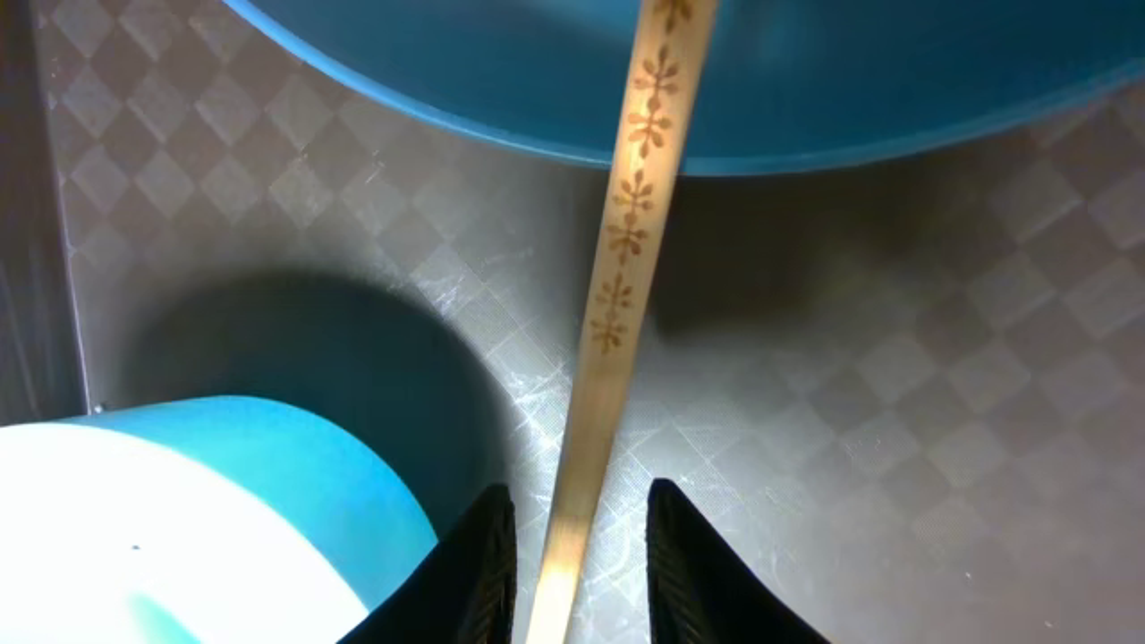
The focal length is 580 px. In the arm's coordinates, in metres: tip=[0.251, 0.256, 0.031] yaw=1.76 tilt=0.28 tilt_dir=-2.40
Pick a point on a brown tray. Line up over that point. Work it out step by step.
Brown tray: pixel (31, 233)
Spot straight below the gripper: (565, 532)
Gap right in the image ≈ -0.139 m
Gap up in the image ≈ 0.045 m
Image right, in the arm's axes = (cos(yaw), sin(yaw)) = (cos(1.76), sin(1.76)) = (-0.188, 0.982)
Image up, in the arm's axes = (-sin(yaw), cos(yaw)) = (-0.982, -0.188)
Move = gap right · image right + gap up · image up = -0.139 · (-0.188, 0.982) + 0.045 · (-0.982, -0.188) = (-0.018, -0.145) m
Target = tip + move = (0.251, 0.256) + (-0.018, -0.145) = (0.233, 0.111) m
Distance to move = √((-0.018)² + (-0.145)²) = 0.146 m
Already lined up (within 0.02 m)? 0.146 ≥ 0.02, so no
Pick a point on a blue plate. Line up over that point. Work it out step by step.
Blue plate: pixel (807, 90)
Spot straight below the gripper: (565, 532)
Gap right in the image ≈ 0.035 m
Gap up in the image ≈ 0.070 m
Image right, in the arm's axes = (cos(yaw), sin(yaw)) = (cos(1.76), sin(1.76)) = (-0.188, 0.982)
Image up, in the arm's axes = (-sin(yaw), cos(yaw)) = (-0.982, -0.188)
Move = gap right · image right + gap up · image up = 0.035 · (-0.188, 0.982) + 0.070 · (-0.982, -0.188) = (-0.075, 0.021) m
Target = tip + move = (0.251, 0.256) + (-0.075, 0.021) = (0.176, 0.277) m
Distance to move = √((-0.075)² + 0.021²) = 0.078 m
Already lined up (within 0.02 m)? 0.078 ≥ 0.02, so no
